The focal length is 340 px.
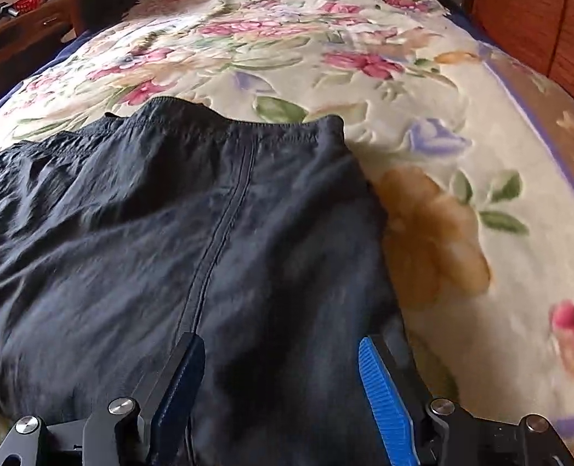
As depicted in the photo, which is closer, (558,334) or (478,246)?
(558,334)

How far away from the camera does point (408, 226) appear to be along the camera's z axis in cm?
30.1

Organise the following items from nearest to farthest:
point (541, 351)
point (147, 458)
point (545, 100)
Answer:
point (147, 458), point (541, 351), point (545, 100)

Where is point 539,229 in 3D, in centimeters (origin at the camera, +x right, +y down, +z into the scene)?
(25.5, -0.7, 27.7)

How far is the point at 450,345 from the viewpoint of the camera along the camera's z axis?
0.701 ft

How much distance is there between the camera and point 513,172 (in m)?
0.337

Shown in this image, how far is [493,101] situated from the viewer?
43.1cm

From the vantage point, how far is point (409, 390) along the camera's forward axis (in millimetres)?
80

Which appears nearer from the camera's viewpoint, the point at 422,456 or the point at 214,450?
the point at 422,456

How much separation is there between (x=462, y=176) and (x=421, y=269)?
154 mm

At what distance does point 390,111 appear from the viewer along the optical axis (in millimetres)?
455

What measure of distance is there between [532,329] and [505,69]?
51.4 centimetres

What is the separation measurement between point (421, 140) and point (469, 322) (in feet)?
0.849

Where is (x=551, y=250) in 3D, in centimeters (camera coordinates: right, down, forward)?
(25.7, 1.2, 25.8)

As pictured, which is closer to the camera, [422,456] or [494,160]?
[422,456]

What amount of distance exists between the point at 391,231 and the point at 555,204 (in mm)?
208

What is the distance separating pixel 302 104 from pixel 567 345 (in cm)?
42.9

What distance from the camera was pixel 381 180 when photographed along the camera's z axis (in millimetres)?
350

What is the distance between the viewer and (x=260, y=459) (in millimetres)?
136

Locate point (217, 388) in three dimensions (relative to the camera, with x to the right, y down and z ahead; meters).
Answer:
(-0.034, 0.076, 0.152)

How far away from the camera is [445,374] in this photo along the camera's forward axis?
0.198m

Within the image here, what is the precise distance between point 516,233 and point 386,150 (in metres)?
0.179

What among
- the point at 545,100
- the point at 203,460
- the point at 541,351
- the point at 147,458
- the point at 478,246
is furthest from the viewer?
the point at 545,100
